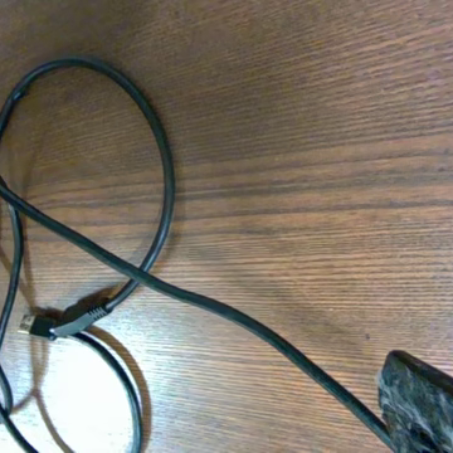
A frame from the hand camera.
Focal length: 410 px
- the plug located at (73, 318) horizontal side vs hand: left
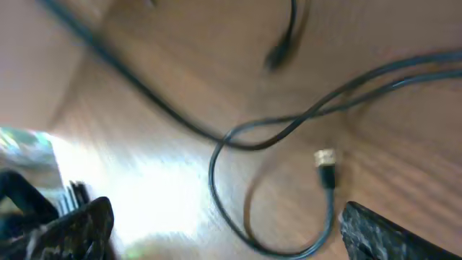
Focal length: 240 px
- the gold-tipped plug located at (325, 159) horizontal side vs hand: right
